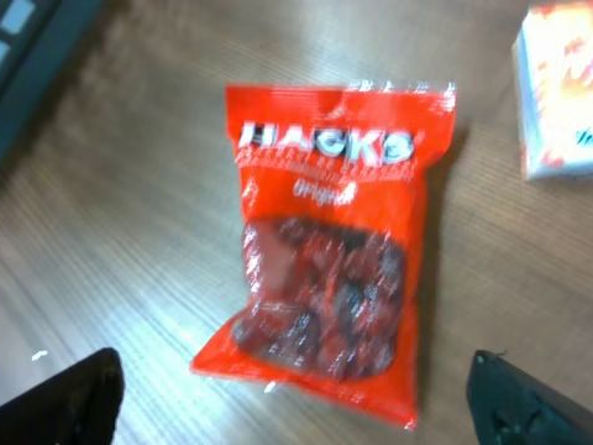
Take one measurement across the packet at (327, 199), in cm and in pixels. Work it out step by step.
Actual span ≈ 14.3 cm
Opposite edges: (304, 389), (341, 88)
Span in pixels = √((341 - 304)² + (389 - 88)²) = 303 px
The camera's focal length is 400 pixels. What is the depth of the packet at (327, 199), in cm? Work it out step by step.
Depth = focal length · actual span / span in pixels = 400 · 14.3 / 303 = 18.9 cm
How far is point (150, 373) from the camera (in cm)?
26.2
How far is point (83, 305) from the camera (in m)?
0.291
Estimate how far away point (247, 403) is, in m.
0.234
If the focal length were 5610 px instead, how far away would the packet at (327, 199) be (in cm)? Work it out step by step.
Depth = focal length · actual span / span in pixels = 5610 · 14.3 / 303 = 264.8 cm
